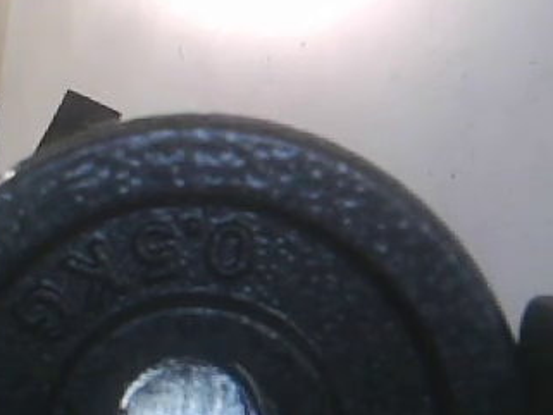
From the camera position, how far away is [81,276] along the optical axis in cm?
10.4

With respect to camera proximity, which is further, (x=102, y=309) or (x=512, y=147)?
(x=512, y=147)

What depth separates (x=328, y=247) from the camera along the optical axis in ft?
0.36

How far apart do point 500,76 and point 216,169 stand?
6.14 inches

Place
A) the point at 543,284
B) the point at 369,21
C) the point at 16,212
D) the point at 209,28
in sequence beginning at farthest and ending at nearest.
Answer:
the point at 209,28, the point at 369,21, the point at 543,284, the point at 16,212

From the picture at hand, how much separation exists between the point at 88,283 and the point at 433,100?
0.597ft

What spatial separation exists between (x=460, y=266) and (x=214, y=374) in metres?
0.03

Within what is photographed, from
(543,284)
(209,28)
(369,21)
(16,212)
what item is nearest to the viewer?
(16,212)

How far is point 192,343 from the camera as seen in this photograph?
0.346 feet

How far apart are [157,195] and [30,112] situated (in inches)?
26.74

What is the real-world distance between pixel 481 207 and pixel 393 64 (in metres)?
0.07

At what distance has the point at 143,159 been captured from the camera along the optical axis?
4.14 inches

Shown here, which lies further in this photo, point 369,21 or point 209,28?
point 209,28

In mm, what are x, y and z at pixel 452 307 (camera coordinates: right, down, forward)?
(22, 13, 112)

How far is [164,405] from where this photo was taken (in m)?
0.11

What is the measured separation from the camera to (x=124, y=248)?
0.10 metres

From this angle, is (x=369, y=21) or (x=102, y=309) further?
(x=369, y=21)

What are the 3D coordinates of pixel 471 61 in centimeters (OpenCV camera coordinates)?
(5.5, -4.2, 25.3)

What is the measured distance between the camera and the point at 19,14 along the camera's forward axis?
83.9 cm

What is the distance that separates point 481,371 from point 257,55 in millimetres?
274

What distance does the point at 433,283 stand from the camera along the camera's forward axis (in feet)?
0.37

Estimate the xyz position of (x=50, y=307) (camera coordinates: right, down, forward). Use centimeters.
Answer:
(-2.8, 1.3, 10.4)

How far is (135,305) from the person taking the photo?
0.10 meters
